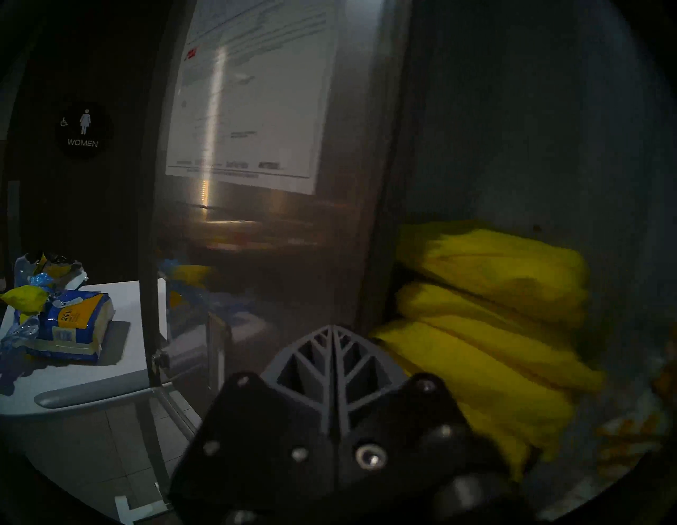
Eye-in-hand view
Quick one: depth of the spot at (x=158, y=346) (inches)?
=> Around 12.5 in.
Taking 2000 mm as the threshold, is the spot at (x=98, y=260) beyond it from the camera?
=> No.
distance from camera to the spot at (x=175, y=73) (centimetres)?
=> Around 23.3 cm.
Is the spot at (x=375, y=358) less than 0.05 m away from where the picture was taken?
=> No.
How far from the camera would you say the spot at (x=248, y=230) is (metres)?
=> Around 0.175 m.
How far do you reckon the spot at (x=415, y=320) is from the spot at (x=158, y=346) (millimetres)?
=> Around 349 mm.
